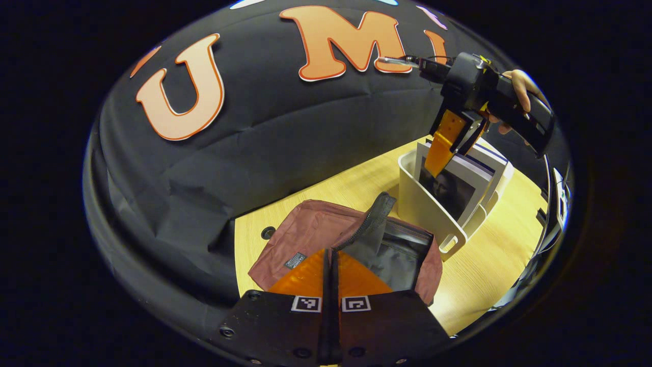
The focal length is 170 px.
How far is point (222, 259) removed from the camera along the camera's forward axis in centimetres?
43.5

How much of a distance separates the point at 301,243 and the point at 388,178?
0.388 m

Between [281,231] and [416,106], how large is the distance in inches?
26.17

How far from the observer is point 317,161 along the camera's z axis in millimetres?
516

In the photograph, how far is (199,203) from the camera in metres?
0.415

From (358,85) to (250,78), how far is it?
0.280 meters

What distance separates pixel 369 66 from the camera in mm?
317

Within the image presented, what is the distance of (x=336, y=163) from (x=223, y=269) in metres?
0.597

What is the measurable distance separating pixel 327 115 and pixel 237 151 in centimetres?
26.7

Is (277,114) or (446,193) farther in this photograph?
(277,114)

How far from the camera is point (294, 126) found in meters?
0.397

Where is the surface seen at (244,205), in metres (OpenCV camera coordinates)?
(-0.281, 0.074, 0.515)

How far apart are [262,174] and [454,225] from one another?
1.653 feet

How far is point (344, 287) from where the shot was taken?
0.267 feet

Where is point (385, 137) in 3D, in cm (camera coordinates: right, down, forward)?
(22.3, -20.4, 54.9)

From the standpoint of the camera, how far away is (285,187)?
1.778ft

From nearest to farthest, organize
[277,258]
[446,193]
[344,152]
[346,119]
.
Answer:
1. [446,193]
2. [277,258]
3. [346,119]
4. [344,152]

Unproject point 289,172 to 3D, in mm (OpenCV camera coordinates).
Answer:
(-111, -50, 503)

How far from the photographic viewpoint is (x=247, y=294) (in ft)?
0.207

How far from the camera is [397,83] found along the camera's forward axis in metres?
0.381

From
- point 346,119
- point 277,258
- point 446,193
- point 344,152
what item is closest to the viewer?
point 446,193

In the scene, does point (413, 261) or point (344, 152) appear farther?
point (344, 152)

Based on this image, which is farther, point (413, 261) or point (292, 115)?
point (292, 115)
